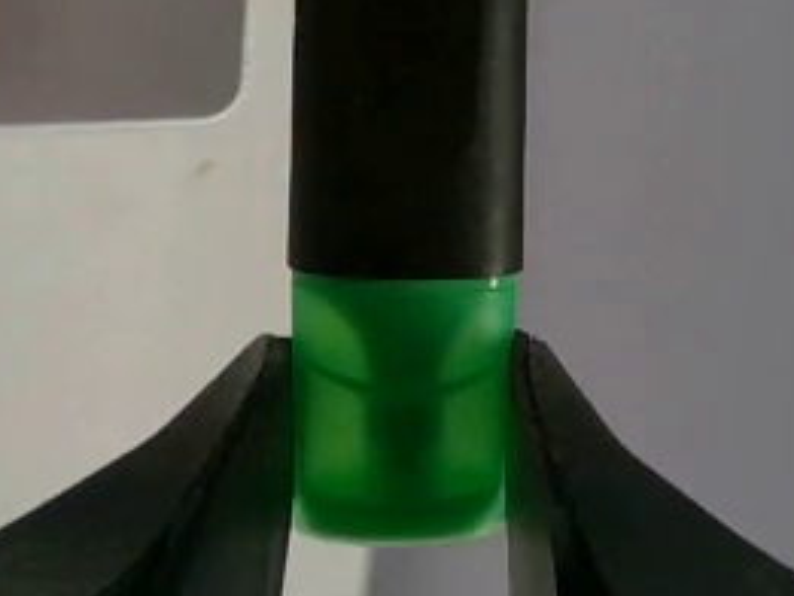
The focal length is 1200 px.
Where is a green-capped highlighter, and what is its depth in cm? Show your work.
Pixel: (406, 199)
Edges: (297, 73), (525, 79)
Size in pixels = √((525 − 297)² + (79 − 73)²) = 228 px
Real size ≈ 2.6 cm
Distance from the camera = focal length × real size ÷ size in pixels = 1200 × 2.6 ÷ 228 = 13.7 cm
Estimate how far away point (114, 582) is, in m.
0.073
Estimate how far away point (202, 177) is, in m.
0.452
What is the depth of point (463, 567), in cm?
68.6
